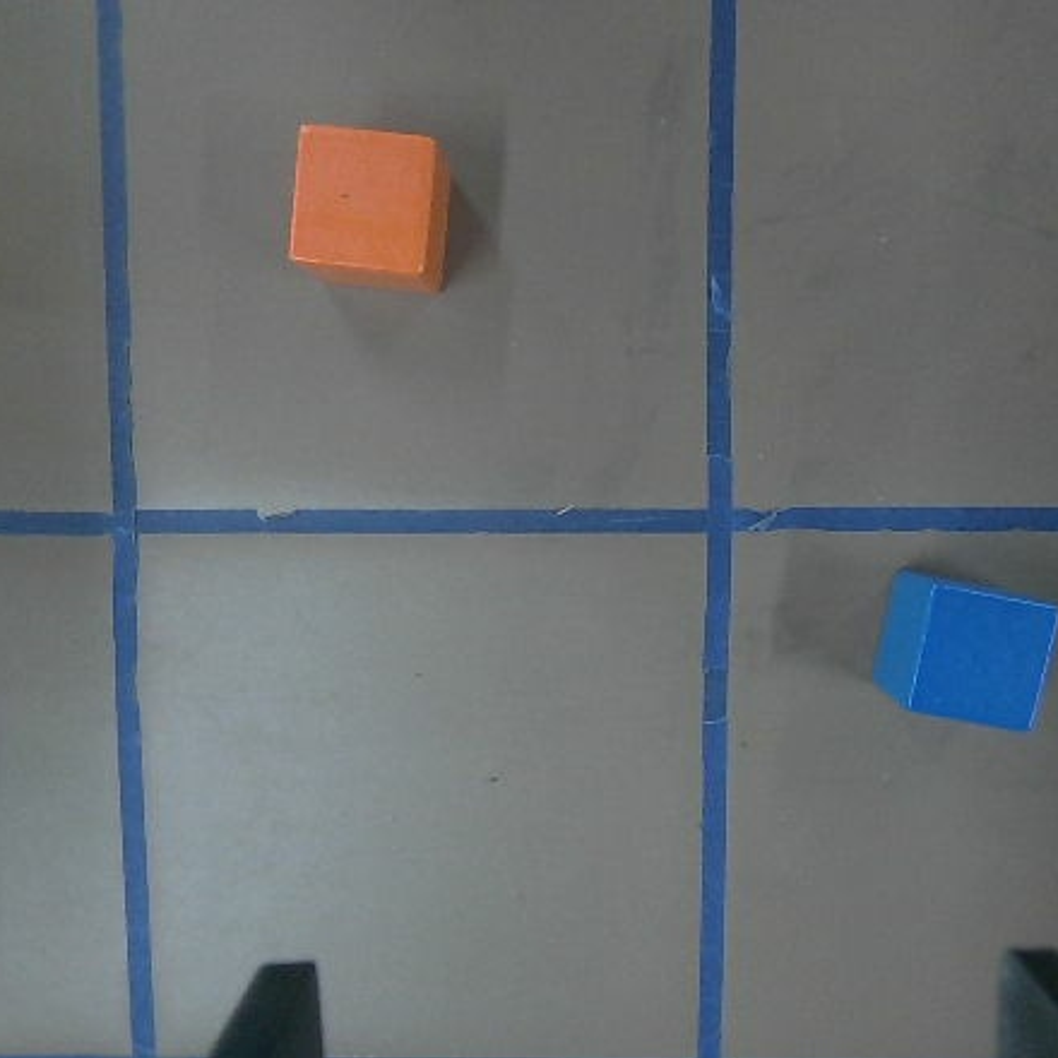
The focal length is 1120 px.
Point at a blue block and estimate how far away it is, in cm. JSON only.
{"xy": [967, 652], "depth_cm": 41.5}
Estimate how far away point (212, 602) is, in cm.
46.5
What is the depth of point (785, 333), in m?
0.451
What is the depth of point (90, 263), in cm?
45.1
